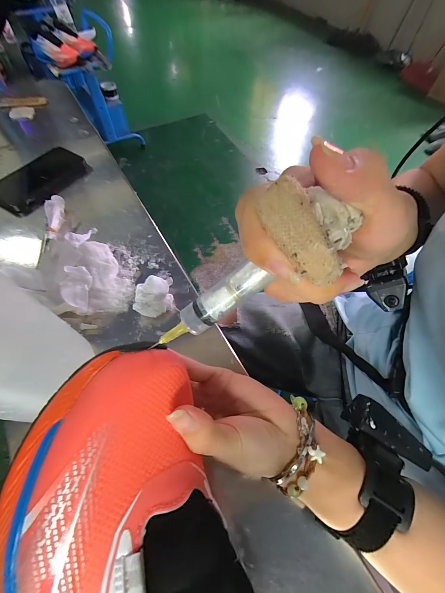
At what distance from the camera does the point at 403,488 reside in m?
0.195

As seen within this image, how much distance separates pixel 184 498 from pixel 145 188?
1592mm

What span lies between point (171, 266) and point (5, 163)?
1.199ft

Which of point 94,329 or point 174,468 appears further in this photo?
point 94,329

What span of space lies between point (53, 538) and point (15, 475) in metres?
0.034

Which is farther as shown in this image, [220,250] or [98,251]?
[220,250]

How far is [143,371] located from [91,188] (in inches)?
15.61

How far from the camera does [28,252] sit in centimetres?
102.1

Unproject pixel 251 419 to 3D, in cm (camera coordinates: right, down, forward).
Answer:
(2.2, 9.1, 19.6)

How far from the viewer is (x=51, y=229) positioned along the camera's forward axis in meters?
0.364

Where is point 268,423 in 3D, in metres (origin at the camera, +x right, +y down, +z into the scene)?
(0.034, 0.095, 0.198)

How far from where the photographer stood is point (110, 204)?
1.344 feet

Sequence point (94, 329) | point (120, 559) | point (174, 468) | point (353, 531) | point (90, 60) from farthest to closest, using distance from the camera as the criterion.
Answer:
1. point (90, 60)
2. point (94, 329)
3. point (353, 531)
4. point (174, 468)
5. point (120, 559)

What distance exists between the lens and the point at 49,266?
30.7cm

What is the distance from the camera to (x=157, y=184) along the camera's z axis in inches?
59.88

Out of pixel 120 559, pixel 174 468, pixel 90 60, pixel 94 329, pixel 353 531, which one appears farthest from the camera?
pixel 90 60

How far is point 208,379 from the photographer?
213 millimetres

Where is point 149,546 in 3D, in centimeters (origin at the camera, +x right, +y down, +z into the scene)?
(-3.3, 11.3, 11.9)

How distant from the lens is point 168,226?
1342 mm

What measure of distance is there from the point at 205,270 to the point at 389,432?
1.072 metres

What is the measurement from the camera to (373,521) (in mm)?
187

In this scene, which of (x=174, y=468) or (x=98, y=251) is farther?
(x=98, y=251)

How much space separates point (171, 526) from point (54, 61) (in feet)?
5.742
